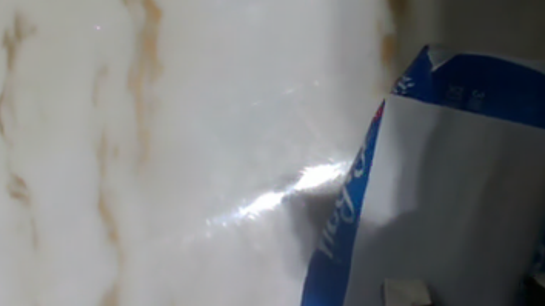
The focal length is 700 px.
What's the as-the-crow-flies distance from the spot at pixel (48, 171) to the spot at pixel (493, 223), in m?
0.16 m
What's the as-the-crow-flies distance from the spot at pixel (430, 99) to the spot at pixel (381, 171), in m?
0.03 m
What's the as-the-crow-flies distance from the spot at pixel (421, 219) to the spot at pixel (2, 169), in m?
0.15 m
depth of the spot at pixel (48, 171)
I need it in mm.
263 mm
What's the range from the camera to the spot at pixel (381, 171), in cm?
21 cm
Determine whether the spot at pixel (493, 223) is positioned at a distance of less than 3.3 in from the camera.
no
